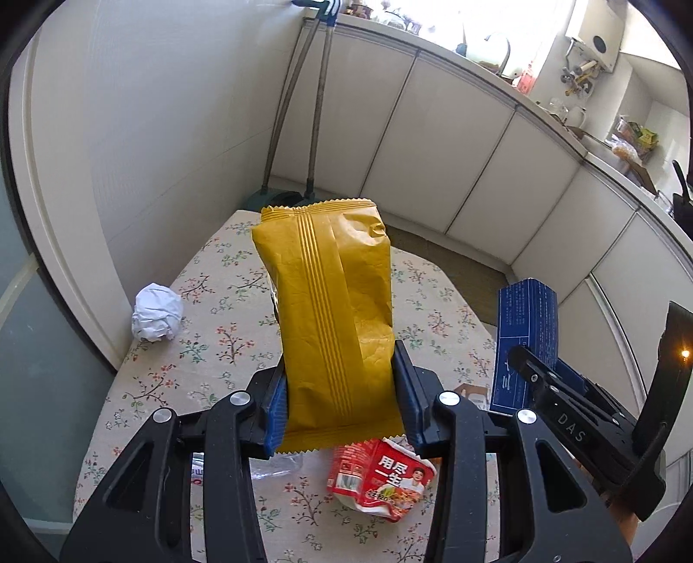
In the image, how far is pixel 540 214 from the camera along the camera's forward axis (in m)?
0.922

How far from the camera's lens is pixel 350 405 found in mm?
94

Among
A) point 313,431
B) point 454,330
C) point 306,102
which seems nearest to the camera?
point 313,431

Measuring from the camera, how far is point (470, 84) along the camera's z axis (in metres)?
0.648

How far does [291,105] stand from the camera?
2.578 ft

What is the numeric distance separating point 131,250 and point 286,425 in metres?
0.471

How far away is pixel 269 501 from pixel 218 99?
0.718 meters

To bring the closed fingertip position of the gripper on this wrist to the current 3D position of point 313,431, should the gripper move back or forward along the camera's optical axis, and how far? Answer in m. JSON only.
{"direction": "back", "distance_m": 0.037}

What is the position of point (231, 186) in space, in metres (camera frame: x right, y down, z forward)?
(-0.348, -0.293, 0.723)

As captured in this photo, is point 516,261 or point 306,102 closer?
point 306,102

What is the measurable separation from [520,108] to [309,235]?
1046mm

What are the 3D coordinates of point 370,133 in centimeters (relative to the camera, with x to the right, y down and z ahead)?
(8.4, -53.2, 84.0)

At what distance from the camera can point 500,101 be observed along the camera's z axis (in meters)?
0.661

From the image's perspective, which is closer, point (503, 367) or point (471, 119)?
point (503, 367)

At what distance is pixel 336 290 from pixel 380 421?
0.056 metres

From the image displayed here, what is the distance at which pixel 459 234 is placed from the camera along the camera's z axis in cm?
108.1

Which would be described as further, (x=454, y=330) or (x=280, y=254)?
(x=454, y=330)

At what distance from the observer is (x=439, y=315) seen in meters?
0.468

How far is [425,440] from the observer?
0.062 metres

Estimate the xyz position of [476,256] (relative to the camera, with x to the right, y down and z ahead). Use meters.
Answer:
(0.613, -0.127, 1.151)

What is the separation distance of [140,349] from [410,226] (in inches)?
41.62

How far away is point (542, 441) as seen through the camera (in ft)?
0.162

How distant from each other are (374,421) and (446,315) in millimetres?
417

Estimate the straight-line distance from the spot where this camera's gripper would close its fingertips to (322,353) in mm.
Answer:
37

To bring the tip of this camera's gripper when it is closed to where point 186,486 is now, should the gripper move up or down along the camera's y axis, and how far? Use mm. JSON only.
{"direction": "down", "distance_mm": 24}

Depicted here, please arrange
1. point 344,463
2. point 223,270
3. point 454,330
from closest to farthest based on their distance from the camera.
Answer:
point 344,463, point 223,270, point 454,330

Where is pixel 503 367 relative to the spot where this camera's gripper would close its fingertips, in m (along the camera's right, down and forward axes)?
(0.125, 0.033, 0.049)
